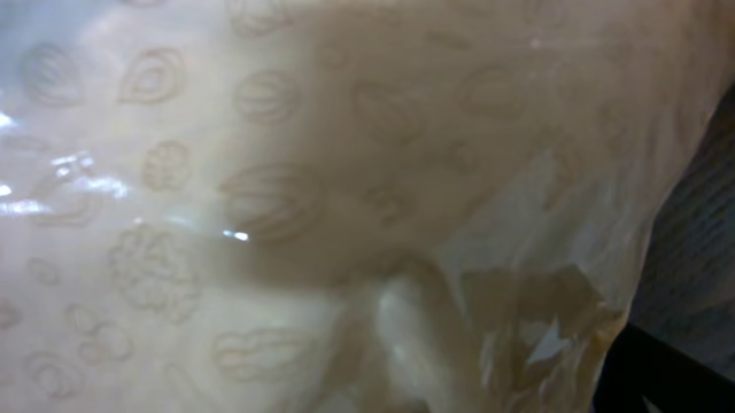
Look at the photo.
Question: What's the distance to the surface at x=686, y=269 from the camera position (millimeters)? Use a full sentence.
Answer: From where the picture was taken, the surface at x=686, y=269 is about 86 millimeters away.

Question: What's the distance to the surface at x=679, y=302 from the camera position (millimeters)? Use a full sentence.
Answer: From where the picture was taken, the surface at x=679, y=302 is about 90 millimeters away.

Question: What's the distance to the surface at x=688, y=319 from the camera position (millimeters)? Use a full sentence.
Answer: From where the picture was taken, the surface at x=688, y=319 is about 91 millimeters away.

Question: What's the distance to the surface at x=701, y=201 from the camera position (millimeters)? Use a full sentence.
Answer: From where the picture was taken, the surface at x=701, y=201 is about 78 millimeters away.

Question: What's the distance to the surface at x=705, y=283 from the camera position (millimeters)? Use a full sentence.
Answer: From where the picture was taken, the surface at x=705, y=283 is about 87 millimeters away.

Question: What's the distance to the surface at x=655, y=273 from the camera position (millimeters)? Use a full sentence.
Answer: From where the picture was taken, the surface at x=655, y=273 is about 87 millimeters away.

